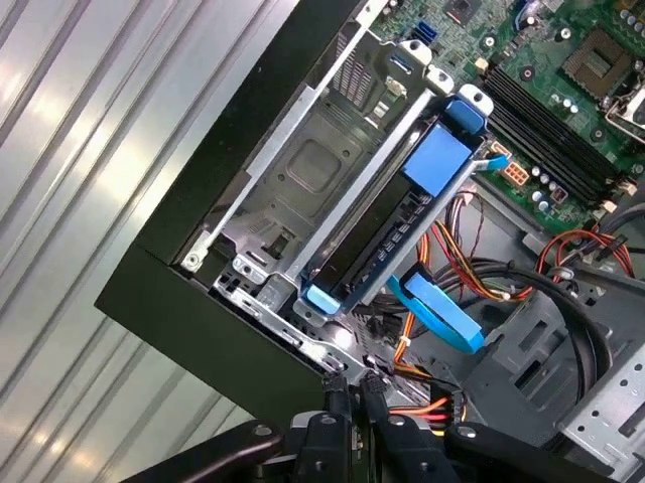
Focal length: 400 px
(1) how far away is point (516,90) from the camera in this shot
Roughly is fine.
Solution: 30 cm
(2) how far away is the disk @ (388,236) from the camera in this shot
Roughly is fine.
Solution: 19 cm
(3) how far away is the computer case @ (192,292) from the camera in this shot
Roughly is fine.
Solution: 17 cm
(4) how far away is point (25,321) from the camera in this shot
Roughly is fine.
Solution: 35 cm
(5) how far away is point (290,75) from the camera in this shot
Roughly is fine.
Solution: 16 cm
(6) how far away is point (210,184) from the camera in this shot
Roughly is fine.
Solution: 17 cm
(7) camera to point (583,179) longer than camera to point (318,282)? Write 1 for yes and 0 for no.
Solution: 1
